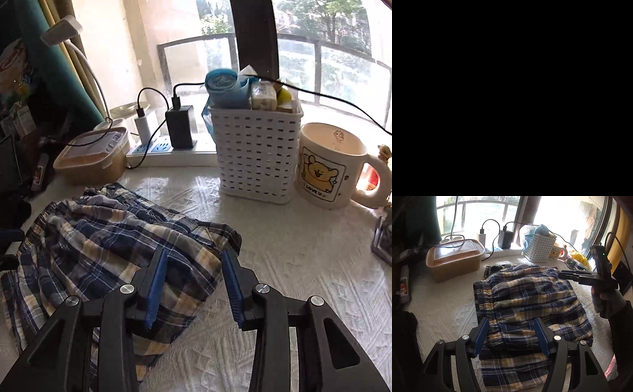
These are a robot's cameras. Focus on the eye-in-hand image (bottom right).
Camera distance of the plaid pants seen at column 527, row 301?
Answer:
15.0 centimeters
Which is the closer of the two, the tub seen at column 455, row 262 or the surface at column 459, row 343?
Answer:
The surface at column 459, row 343
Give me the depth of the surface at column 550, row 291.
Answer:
16.7 centimeters
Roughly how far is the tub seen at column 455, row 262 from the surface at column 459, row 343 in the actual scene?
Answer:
17.8 centimeters
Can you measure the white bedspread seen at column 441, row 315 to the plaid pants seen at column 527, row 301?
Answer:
16.6 centimeters
